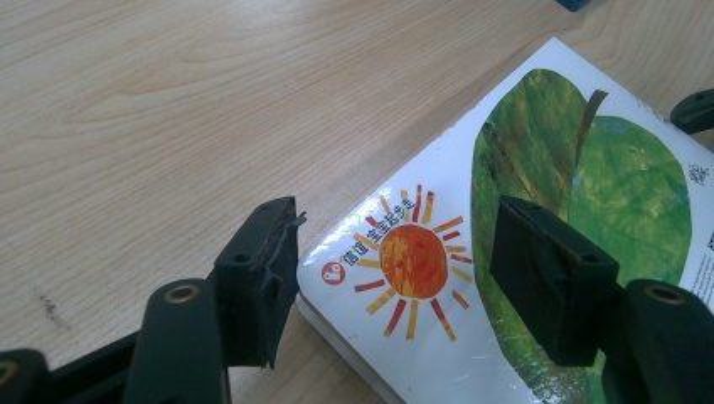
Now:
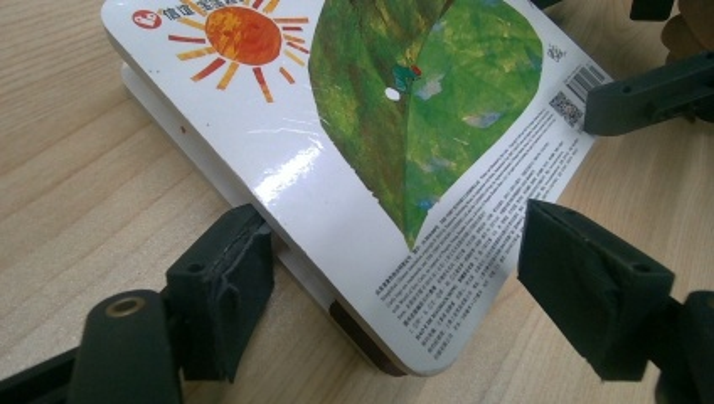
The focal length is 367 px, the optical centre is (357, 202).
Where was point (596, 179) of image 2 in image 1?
out of view
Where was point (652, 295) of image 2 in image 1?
on the gripper
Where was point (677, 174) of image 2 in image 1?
out of view
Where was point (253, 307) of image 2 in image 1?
on the gripper
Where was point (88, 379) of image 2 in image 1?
on the gripper
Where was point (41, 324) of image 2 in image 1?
out of view
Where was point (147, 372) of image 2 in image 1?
on the gripper
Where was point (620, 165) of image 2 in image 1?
out of view
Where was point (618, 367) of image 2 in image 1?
on the gripper
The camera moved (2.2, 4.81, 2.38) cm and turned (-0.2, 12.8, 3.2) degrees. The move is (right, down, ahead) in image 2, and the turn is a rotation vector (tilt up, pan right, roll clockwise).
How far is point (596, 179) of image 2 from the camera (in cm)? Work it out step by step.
Same point in image 1: out of view, so can't triangulate
Estimated depth ≈ 17.1 cm
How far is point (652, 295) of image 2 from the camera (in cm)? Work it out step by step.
Same point in image 1: it moves with the camera, so can't triangulate
Estimated depth ≈ 6.0 cm
